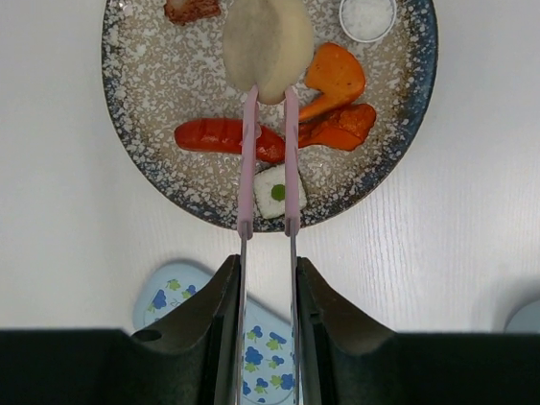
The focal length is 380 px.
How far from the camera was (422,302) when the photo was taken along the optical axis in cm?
33.8

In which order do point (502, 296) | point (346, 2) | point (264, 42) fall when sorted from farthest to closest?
1. point (502, 296)
2. point (346, 2)
3. point (264, 42)

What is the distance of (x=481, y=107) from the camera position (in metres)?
0.306

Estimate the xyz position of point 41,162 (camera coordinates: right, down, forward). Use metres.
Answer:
(-0.216, -0.037, 0.357)

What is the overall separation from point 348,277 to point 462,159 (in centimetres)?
14.2

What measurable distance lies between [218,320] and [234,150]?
0.237m

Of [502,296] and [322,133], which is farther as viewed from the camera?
[502,296]

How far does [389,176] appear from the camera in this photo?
12.71 inches

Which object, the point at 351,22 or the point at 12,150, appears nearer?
the point at 351,22

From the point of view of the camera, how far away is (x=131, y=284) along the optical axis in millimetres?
368

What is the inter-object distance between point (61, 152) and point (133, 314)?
6.65 inches

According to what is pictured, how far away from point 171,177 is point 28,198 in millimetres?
152

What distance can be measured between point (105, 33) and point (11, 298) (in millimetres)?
284

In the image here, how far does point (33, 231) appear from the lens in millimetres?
370

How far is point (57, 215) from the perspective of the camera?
36.4cm

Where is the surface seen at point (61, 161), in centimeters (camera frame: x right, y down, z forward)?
(-19.5, -3.8, 35.4)

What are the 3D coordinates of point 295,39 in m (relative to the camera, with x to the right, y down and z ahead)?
(0.012, -0.074, 0.173)

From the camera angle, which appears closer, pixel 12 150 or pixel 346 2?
pixel 346 2

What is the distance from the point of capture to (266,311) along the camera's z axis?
0.350 meters

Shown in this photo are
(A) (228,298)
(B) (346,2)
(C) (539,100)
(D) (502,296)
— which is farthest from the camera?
(D) (502,296)

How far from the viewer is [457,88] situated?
306mm

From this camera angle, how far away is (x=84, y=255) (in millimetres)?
368

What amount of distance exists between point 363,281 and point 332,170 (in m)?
0.107
